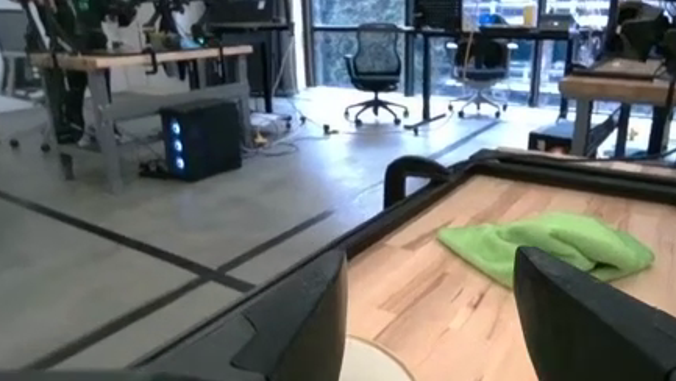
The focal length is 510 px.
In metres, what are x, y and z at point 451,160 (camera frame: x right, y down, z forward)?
(0.862, -0.228, 3.751)

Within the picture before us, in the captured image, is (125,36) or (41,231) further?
(125,36)

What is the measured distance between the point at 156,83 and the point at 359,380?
4.142 meters

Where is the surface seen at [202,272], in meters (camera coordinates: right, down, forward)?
(-0.598, 0.364, 2.313)

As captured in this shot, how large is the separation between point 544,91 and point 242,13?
2.833m

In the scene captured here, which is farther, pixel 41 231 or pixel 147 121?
pixel 147 121

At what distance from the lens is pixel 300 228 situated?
2717 millimetres

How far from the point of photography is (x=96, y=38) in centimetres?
335.2

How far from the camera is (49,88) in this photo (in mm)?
3482

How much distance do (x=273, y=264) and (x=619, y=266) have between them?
6.567ft

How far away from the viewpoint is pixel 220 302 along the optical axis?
207.7 cm

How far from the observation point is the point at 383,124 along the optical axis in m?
5.008

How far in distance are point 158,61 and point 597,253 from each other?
3.280m

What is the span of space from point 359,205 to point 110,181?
64.56 inches

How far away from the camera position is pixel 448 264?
0.524 metres

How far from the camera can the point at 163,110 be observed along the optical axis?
346.7 centimetres

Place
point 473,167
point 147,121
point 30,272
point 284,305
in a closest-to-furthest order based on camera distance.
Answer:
1. point 284,305
2. point 473,167
3. point 30,272
4. point 147,121

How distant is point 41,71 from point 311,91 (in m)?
3.005

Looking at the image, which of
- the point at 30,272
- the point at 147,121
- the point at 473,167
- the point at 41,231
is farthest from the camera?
the point at 147,121

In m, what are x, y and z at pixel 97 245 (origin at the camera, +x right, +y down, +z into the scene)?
(-1.193, 0.276, 2.630)

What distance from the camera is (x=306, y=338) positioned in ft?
0.241

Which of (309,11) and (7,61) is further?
(309,11)

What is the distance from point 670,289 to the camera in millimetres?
451
